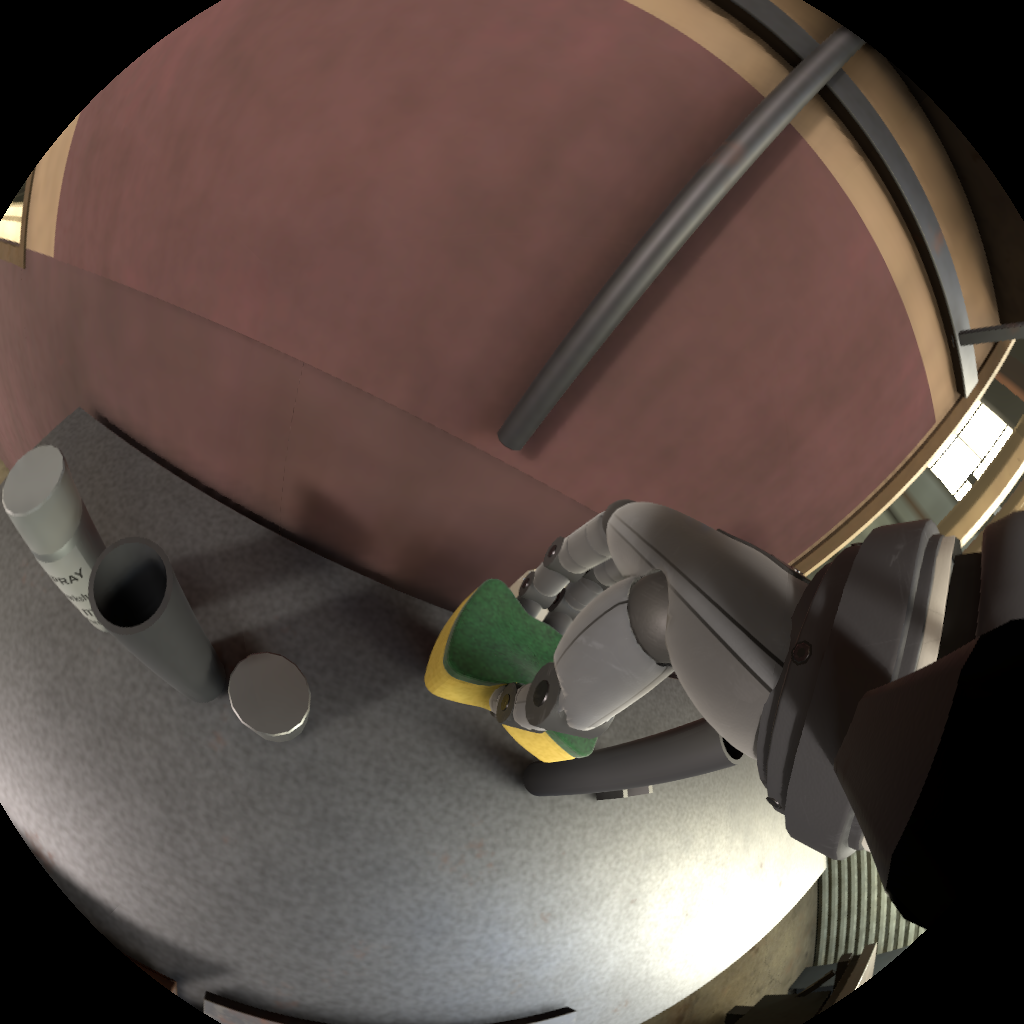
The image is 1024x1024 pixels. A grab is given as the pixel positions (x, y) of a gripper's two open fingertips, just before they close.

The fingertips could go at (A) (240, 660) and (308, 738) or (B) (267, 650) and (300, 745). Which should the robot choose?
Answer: B

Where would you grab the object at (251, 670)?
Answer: [[254, 744], [290, 656]]

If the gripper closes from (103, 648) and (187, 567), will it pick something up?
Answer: Yes

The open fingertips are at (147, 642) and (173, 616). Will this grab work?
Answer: No

